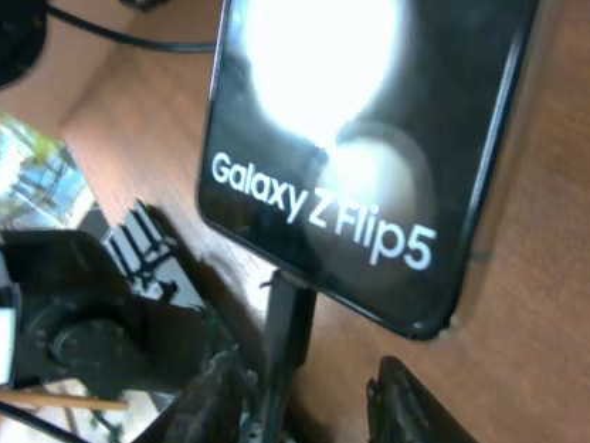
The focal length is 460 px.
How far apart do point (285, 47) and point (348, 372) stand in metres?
0.253

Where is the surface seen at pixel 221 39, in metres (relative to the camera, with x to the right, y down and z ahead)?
(-0.016, -0.041, 0.103)

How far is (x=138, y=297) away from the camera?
0.294 meters

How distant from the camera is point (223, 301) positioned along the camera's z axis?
39.2 cm

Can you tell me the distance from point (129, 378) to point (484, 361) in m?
0.206

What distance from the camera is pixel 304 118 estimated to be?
3.42 inches

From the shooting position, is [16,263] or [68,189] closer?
[16,263]

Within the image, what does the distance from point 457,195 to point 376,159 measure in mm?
15

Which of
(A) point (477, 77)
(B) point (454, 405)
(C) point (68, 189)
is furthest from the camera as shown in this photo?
(C) point (68, 189)

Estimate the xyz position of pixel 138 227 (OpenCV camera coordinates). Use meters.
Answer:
(-0.156, 0.006, 0.466)

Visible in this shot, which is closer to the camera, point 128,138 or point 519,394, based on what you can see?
point 519,394

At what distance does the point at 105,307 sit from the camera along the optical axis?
257 millimetres

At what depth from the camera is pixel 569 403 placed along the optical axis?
0.738ft

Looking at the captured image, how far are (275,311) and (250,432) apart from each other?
21.6 centimetres

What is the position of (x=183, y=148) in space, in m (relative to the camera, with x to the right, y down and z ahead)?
(-0.122, -0.080, 0.507)

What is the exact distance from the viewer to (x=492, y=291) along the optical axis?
0.264 m

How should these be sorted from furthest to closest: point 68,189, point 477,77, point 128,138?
1. point 68,189
2. point 128,138
3. point 477,77

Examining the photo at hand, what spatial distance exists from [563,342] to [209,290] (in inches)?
10.78

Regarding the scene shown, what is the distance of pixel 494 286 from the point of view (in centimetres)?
26.5

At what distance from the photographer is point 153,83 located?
1.982ft

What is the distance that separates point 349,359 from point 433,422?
248 mm

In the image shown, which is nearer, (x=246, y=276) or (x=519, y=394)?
(x=519, y=394)

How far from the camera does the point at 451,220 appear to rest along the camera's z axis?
0.068 metres
